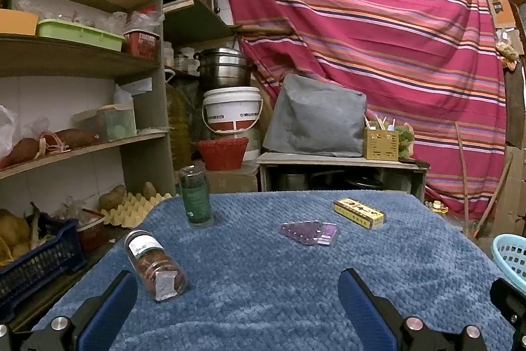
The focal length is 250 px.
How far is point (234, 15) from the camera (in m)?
1.16
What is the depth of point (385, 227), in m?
0.44
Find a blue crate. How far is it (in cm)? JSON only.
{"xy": [30, 269], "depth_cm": 38.2}
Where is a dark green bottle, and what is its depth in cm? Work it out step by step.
Pixel: (195, 196)
Edges: (189, 165), (201, 226)
Size in pixels = √((201 - 189)² + (226 - 165)²) = 62 px
Real size ≈ 13.1 cm
Depth = focal length · real size / size in pixels = 250 · 13.1 / 62 = 52.8 cm
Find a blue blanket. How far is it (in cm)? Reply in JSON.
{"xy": [256, 328], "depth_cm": 24.3}
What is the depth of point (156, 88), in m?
0.87
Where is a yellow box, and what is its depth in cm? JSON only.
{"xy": [358, 212], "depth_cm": 47.7}
